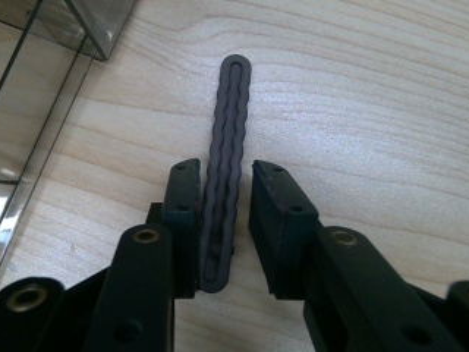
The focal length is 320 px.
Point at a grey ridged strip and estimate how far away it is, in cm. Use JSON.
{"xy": [220, 187], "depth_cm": 9.1}
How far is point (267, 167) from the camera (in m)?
0.090
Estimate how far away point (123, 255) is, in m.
0.064
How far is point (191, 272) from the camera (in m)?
0.075
